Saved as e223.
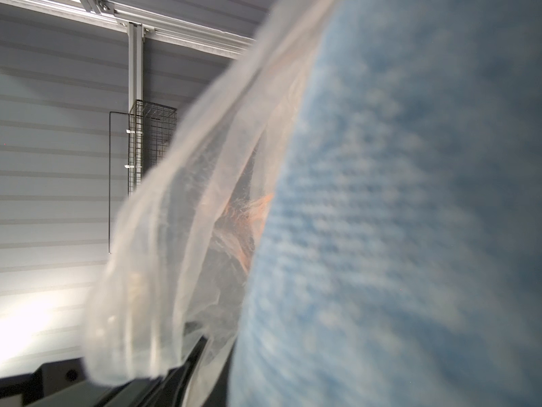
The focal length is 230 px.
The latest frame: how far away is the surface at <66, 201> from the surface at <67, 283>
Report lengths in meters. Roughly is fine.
0.20 m
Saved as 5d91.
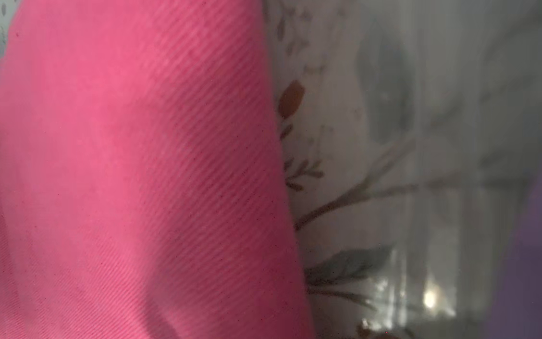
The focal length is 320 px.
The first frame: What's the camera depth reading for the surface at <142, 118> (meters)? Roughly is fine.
0.63 m
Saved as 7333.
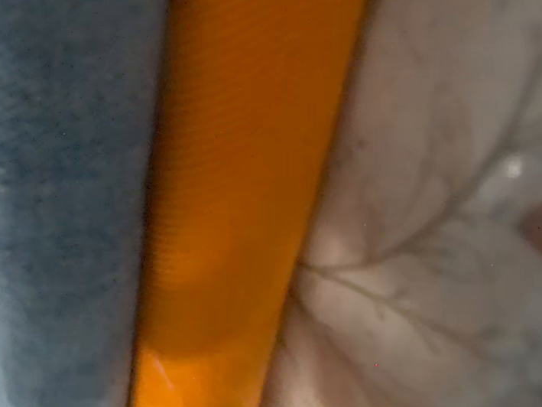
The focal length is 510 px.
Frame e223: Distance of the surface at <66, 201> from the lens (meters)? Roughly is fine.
0.61 m
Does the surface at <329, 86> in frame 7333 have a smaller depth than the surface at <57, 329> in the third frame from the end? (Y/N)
Y
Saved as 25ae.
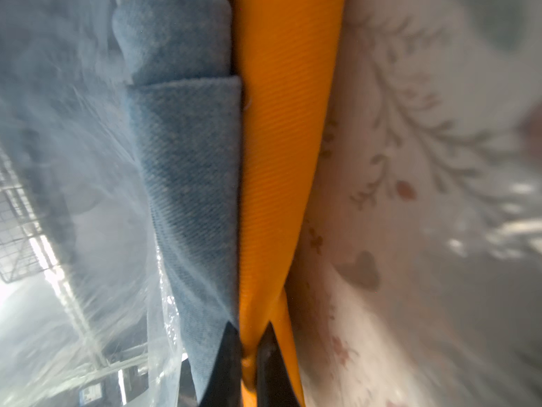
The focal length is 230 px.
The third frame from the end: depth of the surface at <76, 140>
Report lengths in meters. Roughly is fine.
0.10 m
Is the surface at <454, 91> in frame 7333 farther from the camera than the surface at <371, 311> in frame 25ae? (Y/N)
N
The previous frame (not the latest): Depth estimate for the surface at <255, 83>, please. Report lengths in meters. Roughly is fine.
0.06 m
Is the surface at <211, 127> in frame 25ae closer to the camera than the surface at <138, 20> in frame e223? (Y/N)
Y
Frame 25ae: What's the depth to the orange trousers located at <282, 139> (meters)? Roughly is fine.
0.07 m
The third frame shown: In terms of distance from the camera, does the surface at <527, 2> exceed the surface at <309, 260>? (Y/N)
N
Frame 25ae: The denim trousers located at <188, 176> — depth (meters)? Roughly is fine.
0.07 m
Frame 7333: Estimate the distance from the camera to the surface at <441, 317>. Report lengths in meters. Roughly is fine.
0.07 m
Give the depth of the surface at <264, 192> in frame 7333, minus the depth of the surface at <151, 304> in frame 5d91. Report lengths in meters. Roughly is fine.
-0.02 m
